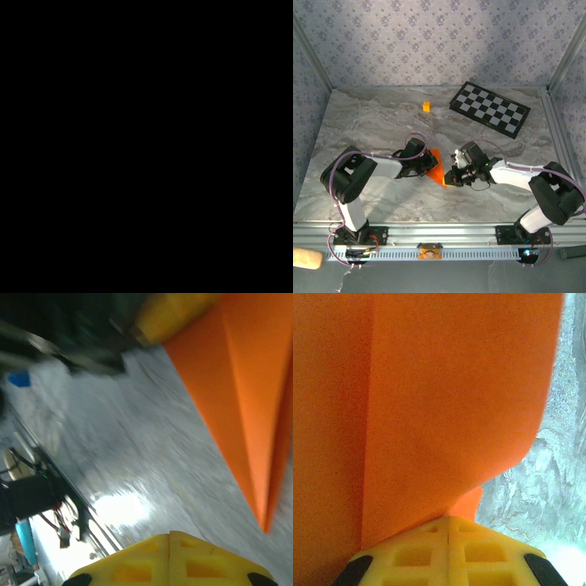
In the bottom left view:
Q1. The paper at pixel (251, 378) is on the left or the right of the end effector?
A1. Right.

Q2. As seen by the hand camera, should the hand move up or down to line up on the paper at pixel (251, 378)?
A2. Up.

